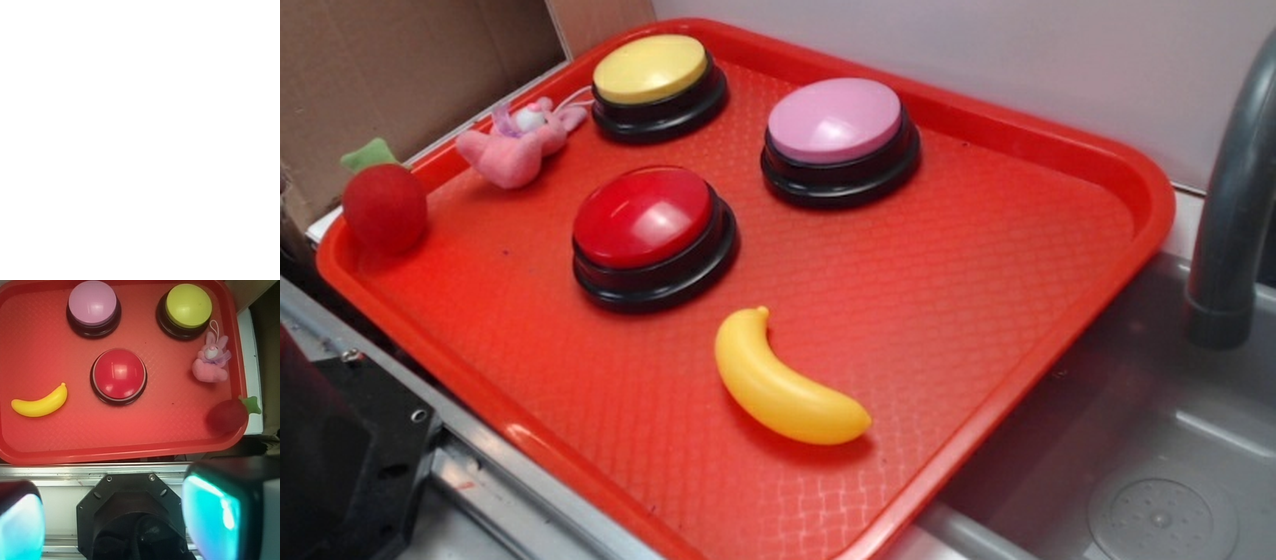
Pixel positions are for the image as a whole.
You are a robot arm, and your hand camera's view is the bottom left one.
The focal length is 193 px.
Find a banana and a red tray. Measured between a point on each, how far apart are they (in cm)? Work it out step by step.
Banana: pixel (41, 402), depth ≈ 27.8 cm
Red tray: pixel (2, 449), depth ≈ 28.8 cm
Gap in the image plane ≈ 9.6 cm
Depth gap = 28.8 − 27.8 = 1.0 cm
Straight-line distance = √(gap in the image plane² + depth gap²) = √(9.6² + 1.0²) = 9.7 cm
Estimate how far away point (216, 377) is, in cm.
27.8
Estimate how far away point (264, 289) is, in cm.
24.3
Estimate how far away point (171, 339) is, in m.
0.305
